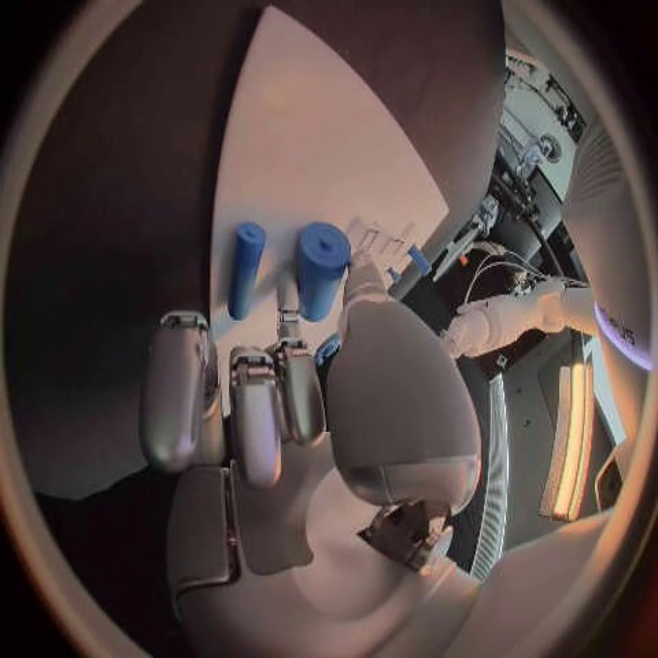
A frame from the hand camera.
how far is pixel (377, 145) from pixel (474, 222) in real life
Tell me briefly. I'd say 1751 millimeters.
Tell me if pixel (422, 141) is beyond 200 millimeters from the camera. No.
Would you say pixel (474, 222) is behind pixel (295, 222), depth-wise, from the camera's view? Yes.
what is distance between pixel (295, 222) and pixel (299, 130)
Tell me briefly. Roughly 47 millimeters in a straight line.
